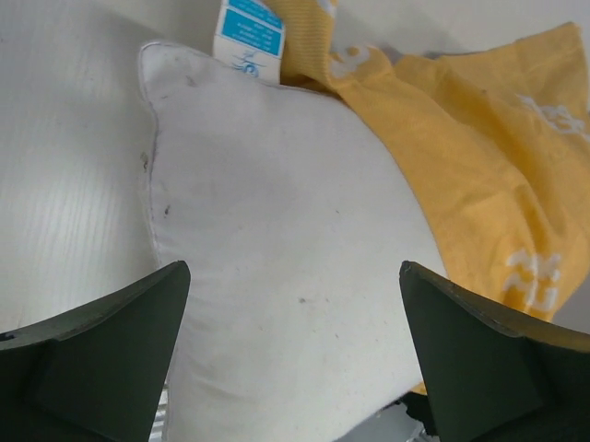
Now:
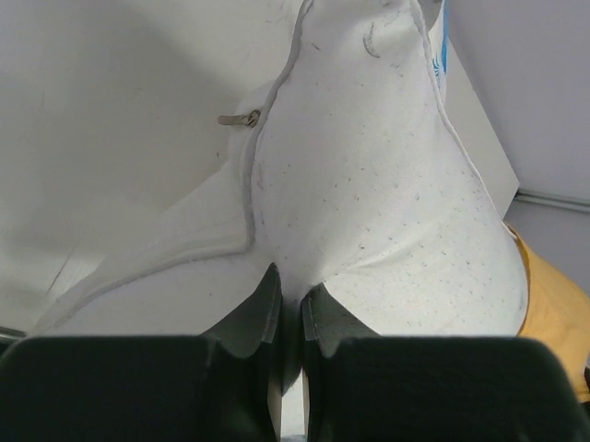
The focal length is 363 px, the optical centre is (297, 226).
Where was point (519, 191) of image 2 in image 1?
out of view
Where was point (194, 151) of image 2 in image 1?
[93, 87]
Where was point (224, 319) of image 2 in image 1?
on the gripper
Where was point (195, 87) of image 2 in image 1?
out of view
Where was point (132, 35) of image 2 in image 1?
out of view
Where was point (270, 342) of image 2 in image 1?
on the gripper
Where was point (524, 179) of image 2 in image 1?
out of view
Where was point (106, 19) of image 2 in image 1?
out of view
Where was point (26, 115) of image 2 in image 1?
out of view
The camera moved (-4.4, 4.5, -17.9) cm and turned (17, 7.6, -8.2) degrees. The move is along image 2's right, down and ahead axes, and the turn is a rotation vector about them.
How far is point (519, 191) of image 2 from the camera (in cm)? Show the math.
In image 1: out of view, so can't triangulate
Depth ≈ 106.1 cm
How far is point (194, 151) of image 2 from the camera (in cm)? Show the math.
In image 1: (93, 87)
Lens distortion: small
With the camera's turn undone = (93, 87) rotated by (-17, -7.6, 8.2) degrees = (59, 164)
Parallax in x = 59 − 194 = -135 px
Pixels from centre = 59 − 297 = -238 px
Depth = (focal length × move right − pixels from centre × move ahead) / parallax = (363 × (-4.4) − (-238) × (-17.9)) / (-135) = (-1597.2 − 4260.2) / (-135) = -5857.4 / (-135) = 43.4 cm
